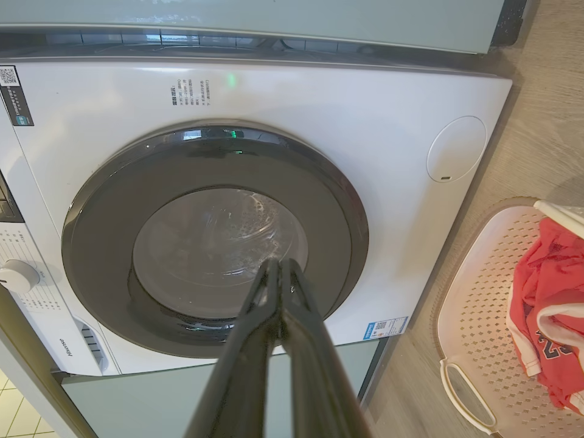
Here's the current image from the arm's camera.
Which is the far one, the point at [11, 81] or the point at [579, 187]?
point at [579, 187]
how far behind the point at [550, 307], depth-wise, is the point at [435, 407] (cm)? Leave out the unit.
37.6
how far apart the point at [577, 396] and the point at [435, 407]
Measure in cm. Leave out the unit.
44.5
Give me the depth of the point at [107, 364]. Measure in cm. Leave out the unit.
60.2
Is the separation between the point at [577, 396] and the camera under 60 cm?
Yes.
